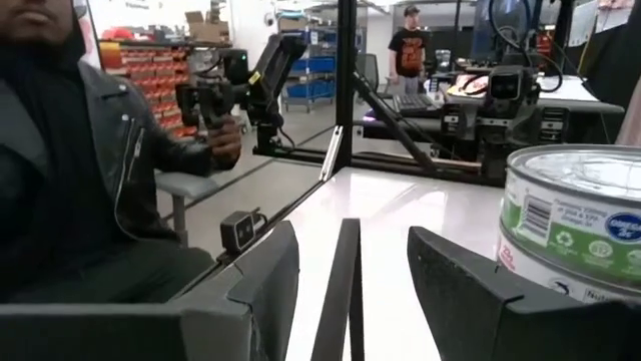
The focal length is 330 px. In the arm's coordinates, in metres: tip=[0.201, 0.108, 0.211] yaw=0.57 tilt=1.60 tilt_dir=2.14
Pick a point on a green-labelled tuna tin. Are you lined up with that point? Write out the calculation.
Green-labelled tuna tin: pixel (571, 215)
Spot straight below the gripper: (353, 332)
Offset right in the picture ≈ 0.082 m
Offset up in the picture ≈ 0.013 m
Picture right, in the arm's axes = (cos(yaw), sin(yaw)) = (cos(0.57), sin(0.57)) = (0.842, 0.540)
Picture up, in the arm's axes = (-sin(yaw), cos(yaw)) = (-0.540, 0.842)
Move = offset right × picture right + offset up × picture up = 0.082 × (0.842, 0.540) + 0.013 × (-0.540, 0.842) = (0.062, 0.055) m
Target = tip + move = (0.201, 0.108) + (0.062, 0.055) = (0.263, 0.163) m
Distance to move = √(0.062² + 0.055²) = 0.083 m
Lined up (within 0.02 m)? 0.083 ≥ 0.02, so no
